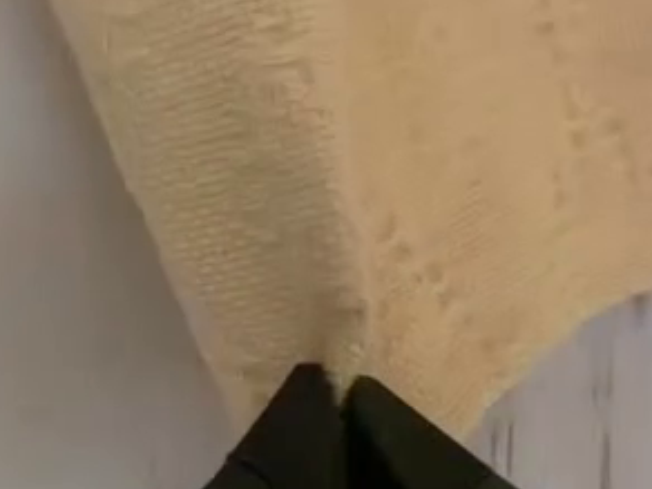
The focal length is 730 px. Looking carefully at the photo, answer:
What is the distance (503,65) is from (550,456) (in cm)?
9.2

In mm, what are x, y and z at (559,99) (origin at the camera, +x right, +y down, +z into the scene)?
(53, -33, 170)

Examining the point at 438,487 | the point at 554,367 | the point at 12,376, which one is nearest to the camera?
the point at 438,487

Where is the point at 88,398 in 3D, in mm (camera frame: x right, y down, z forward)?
(-46, 30, 135)

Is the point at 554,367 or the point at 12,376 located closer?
the point at 12,376

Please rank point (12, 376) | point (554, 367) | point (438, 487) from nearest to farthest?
1. point (438, 487)
2. point (12, 376)
3. point (554, 367)

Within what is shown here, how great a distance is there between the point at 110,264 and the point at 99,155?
0.068 feet

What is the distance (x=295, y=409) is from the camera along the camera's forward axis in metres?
0.088

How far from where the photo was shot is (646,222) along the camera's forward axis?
18.1cm

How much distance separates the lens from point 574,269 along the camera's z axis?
0.173 meters

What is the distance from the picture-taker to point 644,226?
0.594 ft

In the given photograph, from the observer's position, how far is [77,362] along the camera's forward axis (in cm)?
13.4

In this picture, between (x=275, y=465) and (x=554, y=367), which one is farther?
(x=554, y=367)

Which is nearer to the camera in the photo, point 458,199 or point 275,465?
point 275,465

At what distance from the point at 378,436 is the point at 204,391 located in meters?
0.069

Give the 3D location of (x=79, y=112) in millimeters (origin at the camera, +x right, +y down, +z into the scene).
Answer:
(-46, -25, 133)

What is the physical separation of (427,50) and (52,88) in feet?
0.248

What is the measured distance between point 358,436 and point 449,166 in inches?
3.24

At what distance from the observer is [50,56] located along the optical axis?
131 mm

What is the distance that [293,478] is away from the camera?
0.070 meters

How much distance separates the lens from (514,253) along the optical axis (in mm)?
164

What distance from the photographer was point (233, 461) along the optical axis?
7.4cm

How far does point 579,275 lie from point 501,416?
0.038 m
